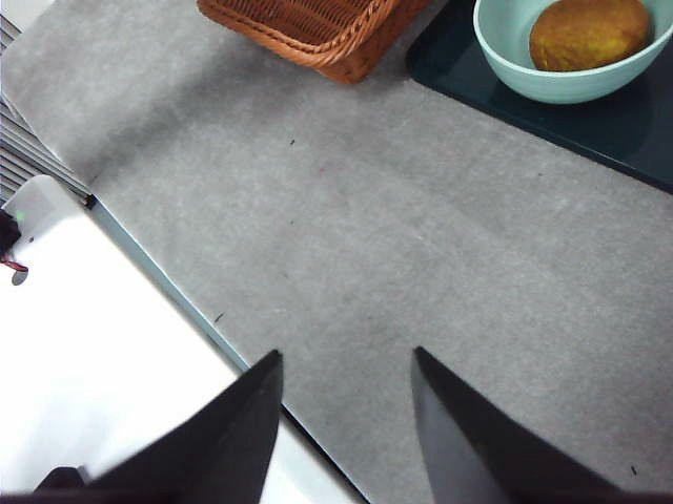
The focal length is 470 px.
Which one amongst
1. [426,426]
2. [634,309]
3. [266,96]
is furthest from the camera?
[266,96]

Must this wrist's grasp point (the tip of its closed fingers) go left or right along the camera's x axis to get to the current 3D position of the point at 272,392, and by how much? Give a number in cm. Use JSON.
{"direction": "left", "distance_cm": 1.7}

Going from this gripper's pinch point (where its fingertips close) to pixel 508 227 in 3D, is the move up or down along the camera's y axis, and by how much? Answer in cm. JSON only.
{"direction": "up", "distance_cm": 4.5}

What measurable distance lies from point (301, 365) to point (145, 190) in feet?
0.77

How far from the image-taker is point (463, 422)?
84mm

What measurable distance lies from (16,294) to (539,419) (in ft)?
1.48

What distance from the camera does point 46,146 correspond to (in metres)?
0.52

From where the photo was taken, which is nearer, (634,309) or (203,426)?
(203,426)

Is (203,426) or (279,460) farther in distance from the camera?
(279,460)

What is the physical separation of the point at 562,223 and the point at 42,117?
1.829 feet

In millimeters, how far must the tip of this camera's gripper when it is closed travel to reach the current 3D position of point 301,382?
203

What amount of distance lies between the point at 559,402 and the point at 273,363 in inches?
8.22

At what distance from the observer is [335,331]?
32.1 centimetres

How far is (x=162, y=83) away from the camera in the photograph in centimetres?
49.3

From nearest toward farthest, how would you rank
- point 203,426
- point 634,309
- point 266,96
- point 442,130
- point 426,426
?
1. point 203,426
2. point 426,426
3. point 634,309
4. point 442,130
5. point 266,96

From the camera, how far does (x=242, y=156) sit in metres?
0.41

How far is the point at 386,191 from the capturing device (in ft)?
1.15

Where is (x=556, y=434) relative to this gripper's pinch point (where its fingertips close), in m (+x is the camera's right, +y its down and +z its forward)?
(0.113, 0.069, 0.133)

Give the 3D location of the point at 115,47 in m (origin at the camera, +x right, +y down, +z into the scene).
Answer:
(-0.266, -0.235, 0.552)

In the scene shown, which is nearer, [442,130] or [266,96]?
[442,130]

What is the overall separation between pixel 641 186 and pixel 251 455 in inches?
11.52

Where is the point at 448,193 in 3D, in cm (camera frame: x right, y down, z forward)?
(7.3, -4.0, 33.3)

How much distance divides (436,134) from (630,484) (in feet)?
0.81

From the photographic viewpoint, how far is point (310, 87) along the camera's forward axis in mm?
420

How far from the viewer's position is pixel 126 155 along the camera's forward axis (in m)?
0.47

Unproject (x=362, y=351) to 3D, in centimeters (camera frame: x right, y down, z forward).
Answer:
(1.1, 6.6, 30.9)

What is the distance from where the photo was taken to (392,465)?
27.7 centimetres
